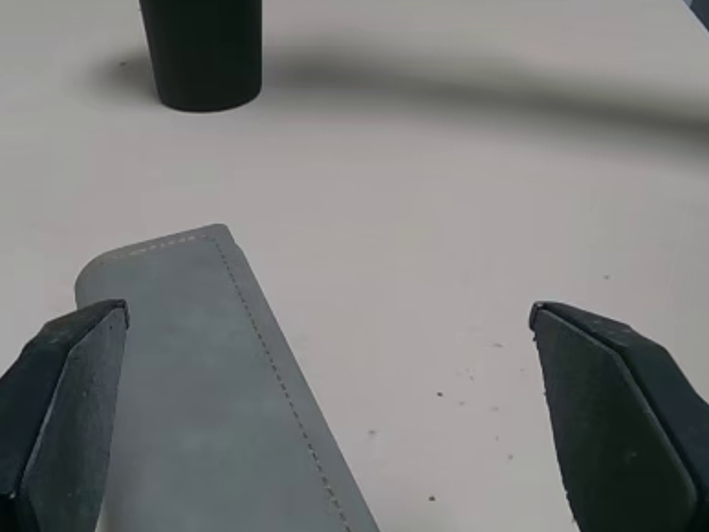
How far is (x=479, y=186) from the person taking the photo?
330 mm

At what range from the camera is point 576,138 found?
0.370 m

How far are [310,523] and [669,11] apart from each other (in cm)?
50.4

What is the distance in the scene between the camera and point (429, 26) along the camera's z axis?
514 millimetres

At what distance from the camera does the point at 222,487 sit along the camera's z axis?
6.30 inches

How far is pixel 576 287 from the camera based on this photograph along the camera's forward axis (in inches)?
10.65

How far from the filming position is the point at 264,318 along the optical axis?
0.688 ft

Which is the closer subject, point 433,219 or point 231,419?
point 231,419

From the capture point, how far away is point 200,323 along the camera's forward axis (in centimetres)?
20.5

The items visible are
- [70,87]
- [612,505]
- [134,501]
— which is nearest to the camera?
[612,505]

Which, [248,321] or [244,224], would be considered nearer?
[248,321]

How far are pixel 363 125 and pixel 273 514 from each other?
26.1 centimetres

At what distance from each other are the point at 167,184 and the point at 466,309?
154mm

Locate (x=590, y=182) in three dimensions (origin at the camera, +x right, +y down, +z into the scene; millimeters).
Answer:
(104, -37, 334)

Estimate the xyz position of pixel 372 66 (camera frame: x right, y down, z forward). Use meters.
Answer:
(0.010, -0.123, 0.450)

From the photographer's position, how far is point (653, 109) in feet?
1.305

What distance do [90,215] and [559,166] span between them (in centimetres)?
21.6

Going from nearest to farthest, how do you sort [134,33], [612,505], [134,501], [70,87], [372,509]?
[612,505] < [134,501] < [372,509] < [70,87] < [134,33]

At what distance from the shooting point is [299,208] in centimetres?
31.4

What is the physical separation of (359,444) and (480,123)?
0.225 meters

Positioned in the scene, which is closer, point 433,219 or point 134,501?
point 134,501

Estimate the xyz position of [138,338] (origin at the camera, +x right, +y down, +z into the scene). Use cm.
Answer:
(-6.2, 2.0, 19.9)

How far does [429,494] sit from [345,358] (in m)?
0.057
